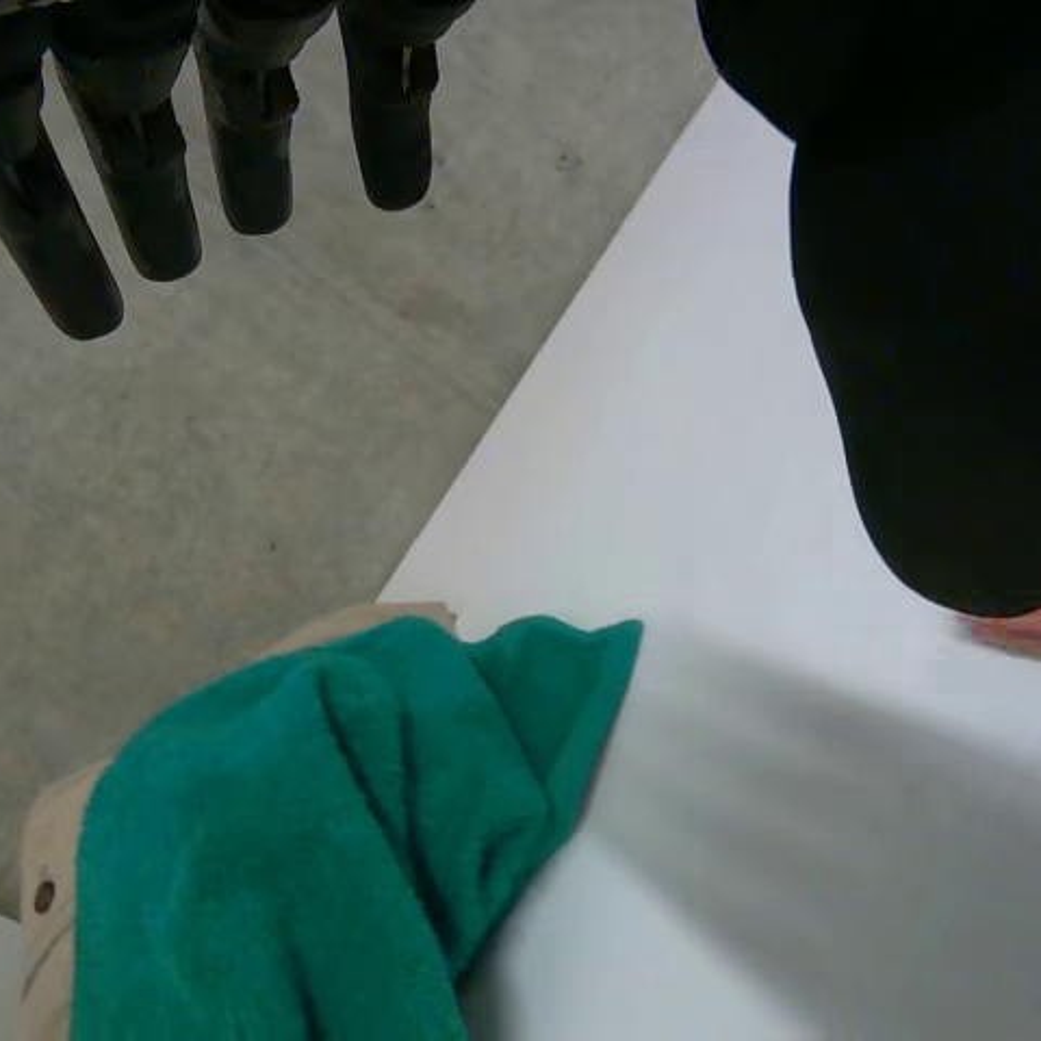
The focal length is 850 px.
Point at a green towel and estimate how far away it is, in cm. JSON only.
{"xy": [309, 844], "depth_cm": 30.5}
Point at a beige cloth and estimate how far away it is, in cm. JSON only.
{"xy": [57, 814], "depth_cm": 43.8}
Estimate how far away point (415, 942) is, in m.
0.287
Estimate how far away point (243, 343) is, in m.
0.681
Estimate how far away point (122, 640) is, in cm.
68.0
